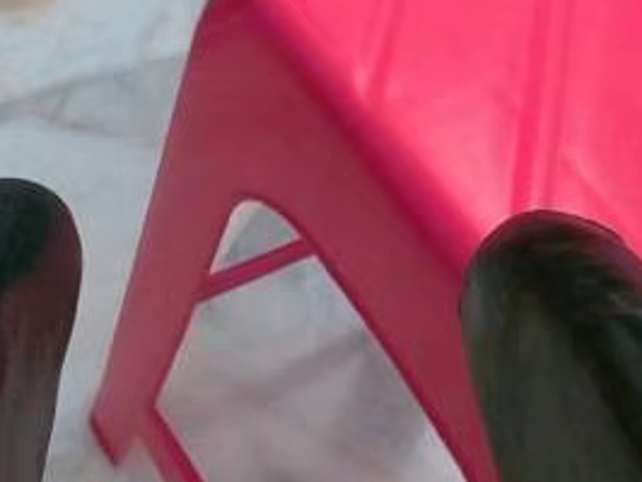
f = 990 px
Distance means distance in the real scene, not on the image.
Straight-line distance, the spot at pixel <623, 90> to the spot at pixel <257, 473>: 46 cm.
From the spot at pixel <148, 22> to the spot at pixel <442, 112> it is 66 cm.
The spot at pixel <433, 379> lies at roughly 27 cm from the camera.
